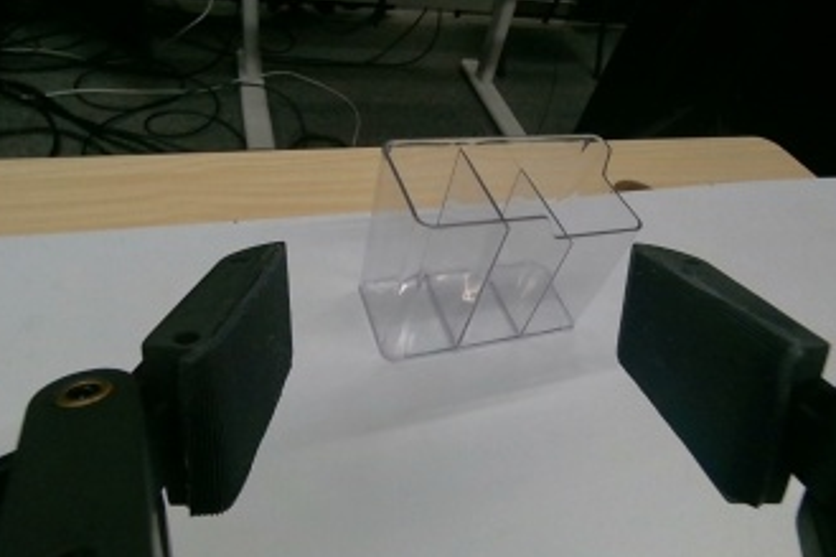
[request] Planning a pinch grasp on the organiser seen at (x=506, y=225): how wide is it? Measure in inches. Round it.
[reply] 5 inches.
